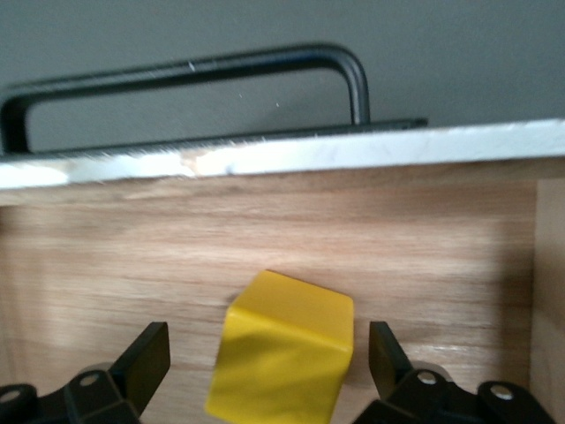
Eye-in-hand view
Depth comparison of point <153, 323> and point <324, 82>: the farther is point <324, 82>.
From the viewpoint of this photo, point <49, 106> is 29.6 centimetres away.
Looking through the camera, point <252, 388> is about 13.1 centimetres away.
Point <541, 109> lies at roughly 24.2 centimetres from the camera.
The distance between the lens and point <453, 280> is 15.6 centimetres.
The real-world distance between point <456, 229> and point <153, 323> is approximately 14.0 centimetres.
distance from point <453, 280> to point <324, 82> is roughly 17.1 centimetres
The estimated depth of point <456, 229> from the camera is 15.2 centimetres.
